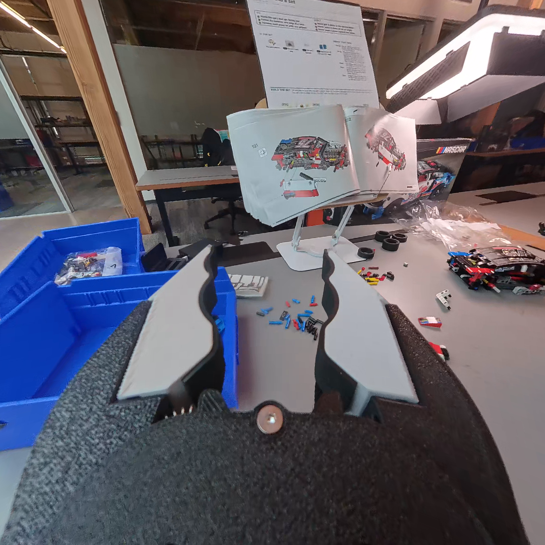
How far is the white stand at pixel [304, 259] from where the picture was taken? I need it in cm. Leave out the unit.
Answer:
61.1
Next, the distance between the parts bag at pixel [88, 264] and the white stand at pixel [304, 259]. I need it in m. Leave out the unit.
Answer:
0.524
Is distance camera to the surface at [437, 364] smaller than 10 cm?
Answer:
Yes
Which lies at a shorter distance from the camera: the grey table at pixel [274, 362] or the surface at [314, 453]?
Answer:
surface at [314, 453]
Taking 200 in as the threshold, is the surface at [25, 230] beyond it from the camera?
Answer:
No
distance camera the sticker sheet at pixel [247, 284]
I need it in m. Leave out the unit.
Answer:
0.510
